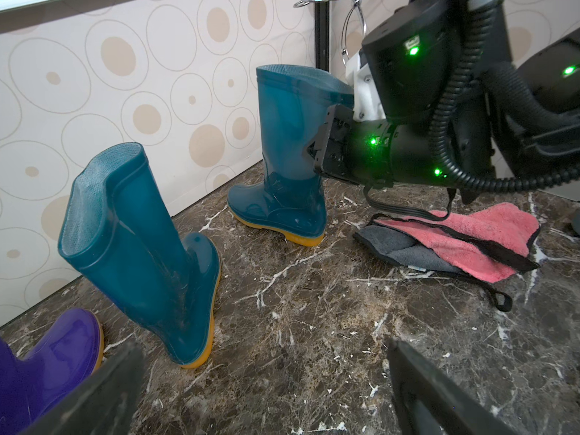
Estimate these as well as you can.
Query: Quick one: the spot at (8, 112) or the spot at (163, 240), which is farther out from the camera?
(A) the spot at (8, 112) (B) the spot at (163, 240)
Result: A
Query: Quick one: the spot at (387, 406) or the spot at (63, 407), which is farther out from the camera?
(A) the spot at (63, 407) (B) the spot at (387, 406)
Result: B
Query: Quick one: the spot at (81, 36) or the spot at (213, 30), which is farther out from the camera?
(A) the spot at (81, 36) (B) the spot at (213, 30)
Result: B
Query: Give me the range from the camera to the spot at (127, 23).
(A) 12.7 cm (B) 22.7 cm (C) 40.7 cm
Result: C
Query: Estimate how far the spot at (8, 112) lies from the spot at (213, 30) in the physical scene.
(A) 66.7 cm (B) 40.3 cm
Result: B
